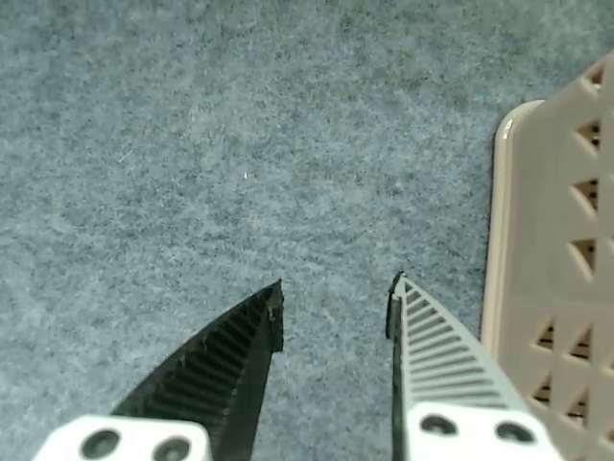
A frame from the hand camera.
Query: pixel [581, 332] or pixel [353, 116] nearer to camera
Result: pixel [581, 332]
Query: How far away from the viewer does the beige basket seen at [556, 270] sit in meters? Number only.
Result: 0.119
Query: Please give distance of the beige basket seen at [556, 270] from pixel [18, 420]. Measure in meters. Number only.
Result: 0.176
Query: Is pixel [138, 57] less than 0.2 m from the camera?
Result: Yes
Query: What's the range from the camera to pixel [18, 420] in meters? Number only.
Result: 0.146
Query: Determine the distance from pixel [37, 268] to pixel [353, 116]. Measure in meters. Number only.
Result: 0.123
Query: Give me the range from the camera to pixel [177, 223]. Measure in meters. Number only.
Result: 0.153
